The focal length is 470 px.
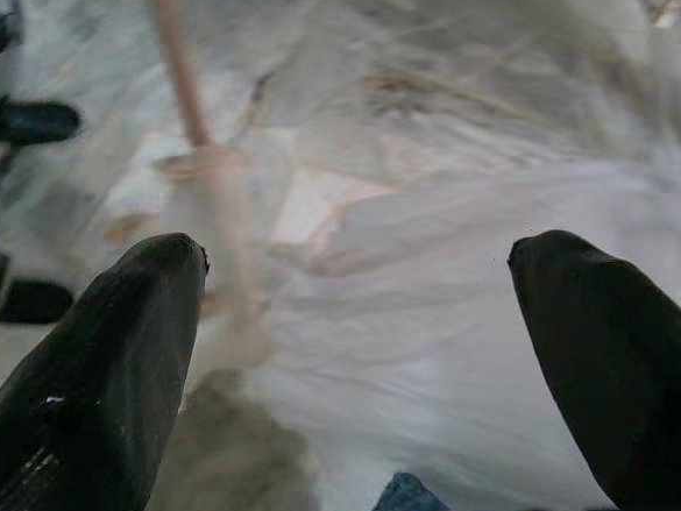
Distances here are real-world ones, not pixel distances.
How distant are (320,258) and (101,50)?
1.856 ft

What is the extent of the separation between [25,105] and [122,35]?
0.222 meters

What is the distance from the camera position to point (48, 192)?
0.828 m

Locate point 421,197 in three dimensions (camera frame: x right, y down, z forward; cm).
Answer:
(18.0, -13.0, 105.7)

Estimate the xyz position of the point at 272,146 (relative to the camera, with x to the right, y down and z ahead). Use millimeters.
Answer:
(-135, -218, 946)

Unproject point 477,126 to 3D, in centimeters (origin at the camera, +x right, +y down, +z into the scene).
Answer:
(33.8, -32.0, 116.6)

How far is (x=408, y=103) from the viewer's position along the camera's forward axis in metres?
1.093

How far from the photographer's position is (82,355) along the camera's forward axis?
0.196 ft

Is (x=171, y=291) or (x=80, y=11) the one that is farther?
(x=80, y=11)

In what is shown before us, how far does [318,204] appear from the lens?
95.9cm

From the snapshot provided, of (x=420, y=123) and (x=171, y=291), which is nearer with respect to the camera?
(x=171, y=291)

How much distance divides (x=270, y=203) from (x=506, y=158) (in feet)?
2.060

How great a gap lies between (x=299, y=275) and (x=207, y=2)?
1.902 ft

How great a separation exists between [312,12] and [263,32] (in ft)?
0.436

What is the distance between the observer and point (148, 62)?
0.899 m

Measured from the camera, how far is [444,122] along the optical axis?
1.126m

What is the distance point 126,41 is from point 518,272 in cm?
99.8

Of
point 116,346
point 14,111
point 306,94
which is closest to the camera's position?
point 116,346

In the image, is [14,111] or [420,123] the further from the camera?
[420,123]

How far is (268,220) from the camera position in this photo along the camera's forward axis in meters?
0.916

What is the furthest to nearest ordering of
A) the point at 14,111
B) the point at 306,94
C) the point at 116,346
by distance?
1. the point at 306,94
2. the point at 14,111
3. the point at 116,346

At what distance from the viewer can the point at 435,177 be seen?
1.084 m

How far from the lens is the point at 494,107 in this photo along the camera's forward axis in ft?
3.940
